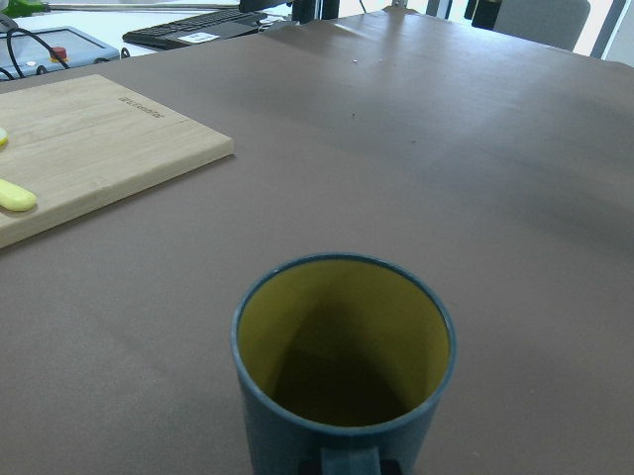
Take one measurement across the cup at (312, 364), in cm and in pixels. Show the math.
Physical span: about 7.1 cm
Edges: (236, 364), (453, 364)
Apparent span = 453 - 236 = 217 px
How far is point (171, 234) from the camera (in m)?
0.362
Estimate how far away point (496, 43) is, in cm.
107.3
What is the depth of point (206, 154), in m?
0.450
